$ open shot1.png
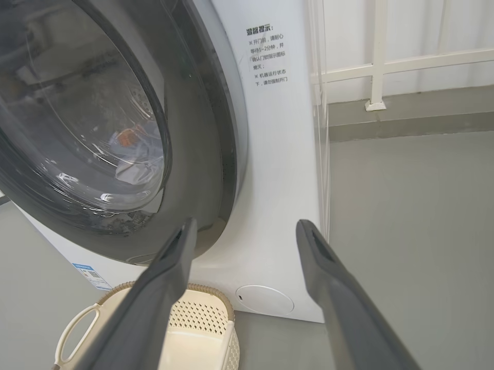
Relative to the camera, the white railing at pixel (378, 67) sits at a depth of 85 centimetres.
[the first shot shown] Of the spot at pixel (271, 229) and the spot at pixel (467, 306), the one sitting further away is the spot at pixel (467, 306).
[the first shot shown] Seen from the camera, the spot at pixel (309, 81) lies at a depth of 21 centimetres.
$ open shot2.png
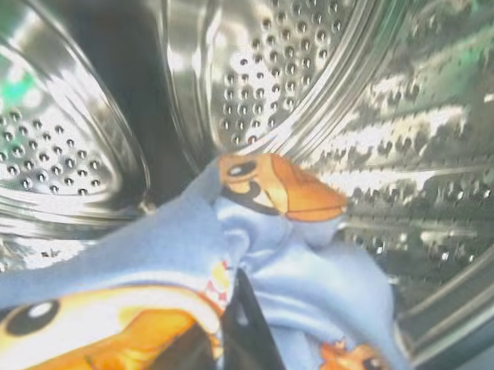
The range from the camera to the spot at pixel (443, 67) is 28 centimetres.
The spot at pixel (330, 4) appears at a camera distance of 32 centimetres.
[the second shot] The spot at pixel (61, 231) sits 35 centimetres from the camera.
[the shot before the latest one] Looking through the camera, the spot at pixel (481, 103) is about 83 centimetres away.
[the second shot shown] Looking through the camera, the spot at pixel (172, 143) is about 36 centimetres away.
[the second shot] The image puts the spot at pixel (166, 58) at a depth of 32 centimetres.
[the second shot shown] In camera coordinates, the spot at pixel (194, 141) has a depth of 36 centimetres.
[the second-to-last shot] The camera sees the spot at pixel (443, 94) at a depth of 94 centimetres.
